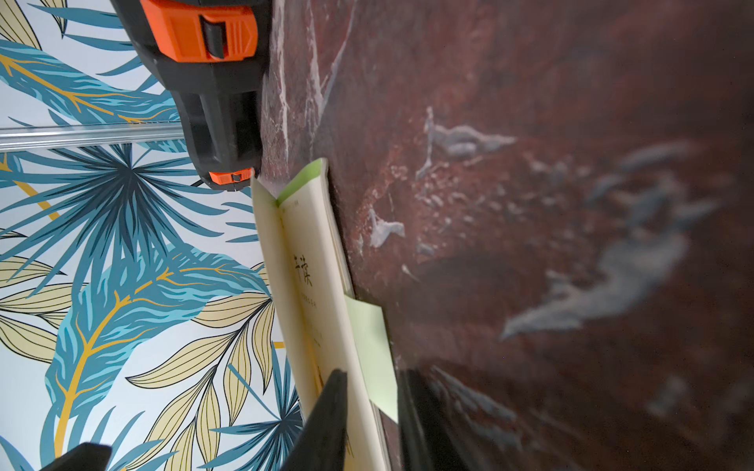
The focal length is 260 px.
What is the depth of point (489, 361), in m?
0.06
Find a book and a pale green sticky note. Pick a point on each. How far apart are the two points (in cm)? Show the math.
Book: pixel (318, 247), depth ≈ 13.8 cm
Pale green sticky note: pixel (367, 322), depth ≈ 11.7 cm
Gap in the image plane ≈ 3.9 cm
Depth gap = 13.8 − 11.7 = 2.1 cm
Straight-line distance = √(gap in the image plane² + depth gap²) = √(3.9² + 2.1²) = 4.4 cm
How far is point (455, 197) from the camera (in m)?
0.06
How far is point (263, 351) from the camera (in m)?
0.71
